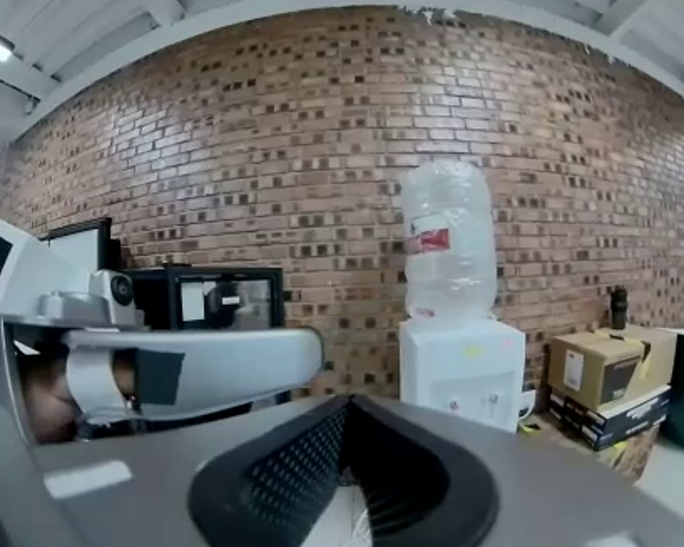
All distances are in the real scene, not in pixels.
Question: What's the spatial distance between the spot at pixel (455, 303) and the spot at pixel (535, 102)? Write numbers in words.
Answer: One hundred nineteen centimetres

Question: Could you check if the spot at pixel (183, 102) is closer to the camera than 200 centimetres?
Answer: Yes

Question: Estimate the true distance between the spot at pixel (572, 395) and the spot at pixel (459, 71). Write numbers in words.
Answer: One hundred fifty-two centimetres

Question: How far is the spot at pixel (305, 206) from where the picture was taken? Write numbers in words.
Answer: One hundred centimetres

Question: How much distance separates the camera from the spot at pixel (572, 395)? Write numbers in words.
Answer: Seventy-three centimetres

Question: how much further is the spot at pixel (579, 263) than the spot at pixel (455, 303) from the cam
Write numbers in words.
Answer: Thirty-two centimetres

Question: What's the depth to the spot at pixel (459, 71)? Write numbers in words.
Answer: Ninety-five centimetres

